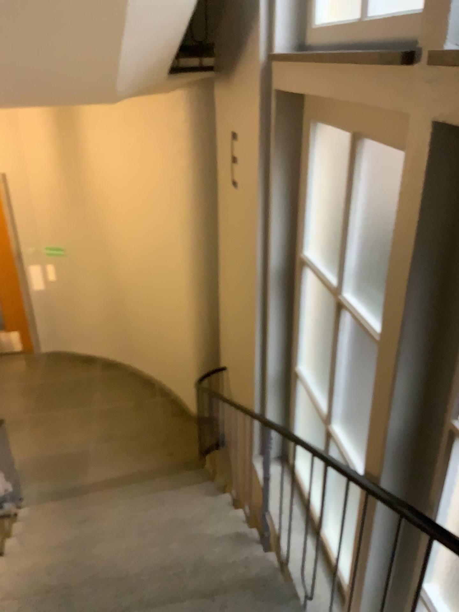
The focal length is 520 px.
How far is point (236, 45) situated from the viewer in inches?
137

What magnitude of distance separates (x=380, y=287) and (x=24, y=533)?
9.98 ft

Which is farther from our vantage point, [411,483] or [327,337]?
[327,337]

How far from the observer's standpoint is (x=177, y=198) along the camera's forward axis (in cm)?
492

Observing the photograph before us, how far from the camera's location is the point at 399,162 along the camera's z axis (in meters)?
2.15

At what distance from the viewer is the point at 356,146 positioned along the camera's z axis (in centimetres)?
231

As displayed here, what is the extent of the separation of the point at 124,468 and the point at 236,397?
4.32 feet

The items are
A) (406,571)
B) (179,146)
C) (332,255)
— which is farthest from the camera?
(179,146)

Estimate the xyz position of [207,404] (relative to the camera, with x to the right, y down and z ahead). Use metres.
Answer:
(-0.19, 0.98, 4.84)

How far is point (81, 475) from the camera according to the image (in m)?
4.70

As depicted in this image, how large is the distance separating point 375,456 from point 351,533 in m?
0.42

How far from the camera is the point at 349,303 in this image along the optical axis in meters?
2.60

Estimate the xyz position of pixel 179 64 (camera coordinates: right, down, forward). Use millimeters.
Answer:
(-376, -1795, 3957)

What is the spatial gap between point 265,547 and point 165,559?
0.60m

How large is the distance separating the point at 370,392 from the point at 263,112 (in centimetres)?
172

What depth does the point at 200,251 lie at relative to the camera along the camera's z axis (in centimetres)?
488

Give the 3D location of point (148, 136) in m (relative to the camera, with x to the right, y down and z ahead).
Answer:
(-0.77, -1.56, 4.94)

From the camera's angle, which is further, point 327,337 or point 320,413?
point 320,413

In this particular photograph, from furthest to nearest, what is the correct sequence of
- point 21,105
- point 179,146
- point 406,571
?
1. point 179,146
2. point 21,105
3. point 406,571

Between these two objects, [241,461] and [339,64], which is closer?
[339,64]

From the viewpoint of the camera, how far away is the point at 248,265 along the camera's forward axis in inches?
156

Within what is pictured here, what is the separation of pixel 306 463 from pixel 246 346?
2064 millimetres

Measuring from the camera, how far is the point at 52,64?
2.93 metres
